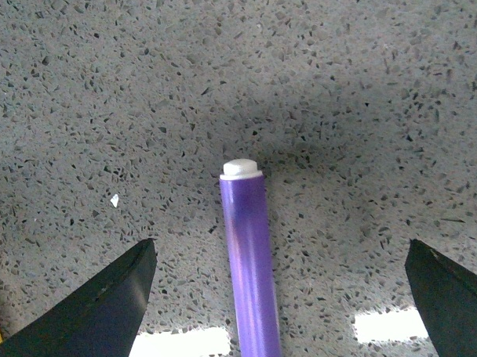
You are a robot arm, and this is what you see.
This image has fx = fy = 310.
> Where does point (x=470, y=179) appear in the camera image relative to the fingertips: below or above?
above
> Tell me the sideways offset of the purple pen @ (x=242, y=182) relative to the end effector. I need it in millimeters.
11 mm to the left
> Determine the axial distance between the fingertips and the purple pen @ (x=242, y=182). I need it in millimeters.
16 mm
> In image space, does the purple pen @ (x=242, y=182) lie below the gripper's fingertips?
no
